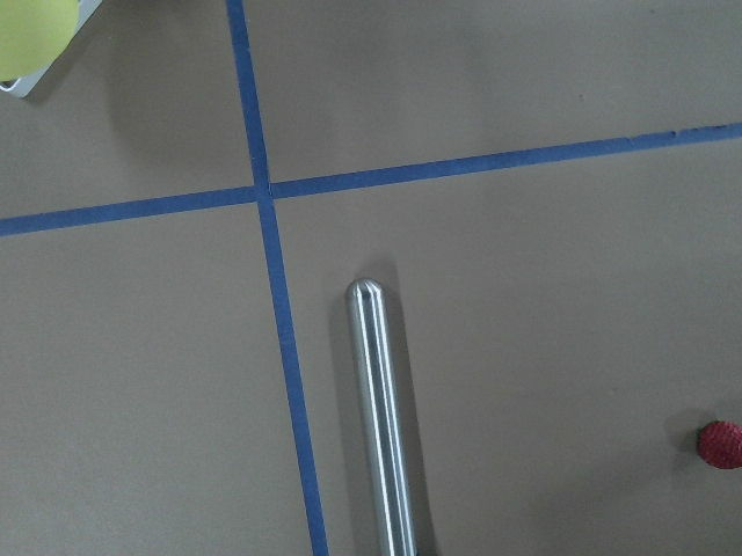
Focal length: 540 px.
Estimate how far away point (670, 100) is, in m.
0.34
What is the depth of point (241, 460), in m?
0.33
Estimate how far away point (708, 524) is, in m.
0.37
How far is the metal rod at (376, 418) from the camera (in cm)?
34.4
